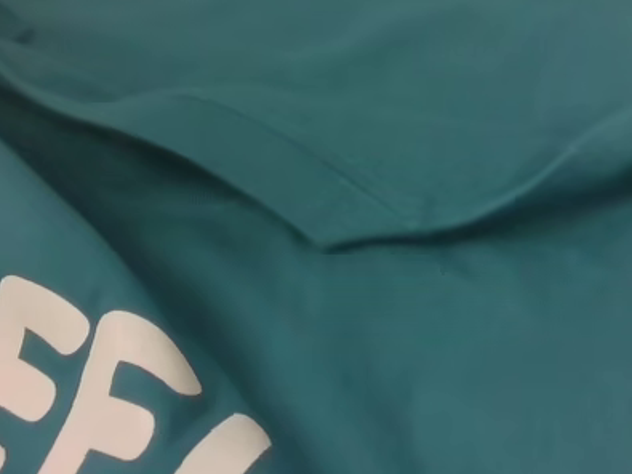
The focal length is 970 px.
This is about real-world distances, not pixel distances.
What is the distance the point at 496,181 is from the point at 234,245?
3.51 inches

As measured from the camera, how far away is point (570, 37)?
373 mm

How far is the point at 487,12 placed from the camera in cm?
38.5

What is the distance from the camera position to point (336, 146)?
0.330m

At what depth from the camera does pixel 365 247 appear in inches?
11.69

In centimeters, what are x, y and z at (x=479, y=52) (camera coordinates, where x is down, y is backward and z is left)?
(-7.0, -36.8, -6.2)

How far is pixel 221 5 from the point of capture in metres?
0.394

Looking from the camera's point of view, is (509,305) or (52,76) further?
(52,76)

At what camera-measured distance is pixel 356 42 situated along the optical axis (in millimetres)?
372

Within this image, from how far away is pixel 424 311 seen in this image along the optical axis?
0.275 meters

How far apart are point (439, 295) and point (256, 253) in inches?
2.24

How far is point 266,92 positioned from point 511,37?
0.325ft

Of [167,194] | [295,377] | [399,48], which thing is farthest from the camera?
[399,48]

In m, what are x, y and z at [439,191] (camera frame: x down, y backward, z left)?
(-0.015, -0.314, -0.040)

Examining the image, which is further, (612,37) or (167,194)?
(612,37)

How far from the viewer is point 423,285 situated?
11.14 inches

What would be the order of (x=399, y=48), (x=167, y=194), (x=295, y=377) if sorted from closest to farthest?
(x=295, y=377)
(x=167, y=194)
(x=399, y=48)

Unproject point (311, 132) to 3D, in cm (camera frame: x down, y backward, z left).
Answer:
(-3.6, -33.5, 0.2)

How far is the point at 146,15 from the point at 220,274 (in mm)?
148

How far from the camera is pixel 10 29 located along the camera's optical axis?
0.385 meters

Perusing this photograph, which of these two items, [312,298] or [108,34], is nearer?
[312,298]

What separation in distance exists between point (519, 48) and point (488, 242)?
10.5 centimetres

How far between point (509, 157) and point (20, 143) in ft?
0.547
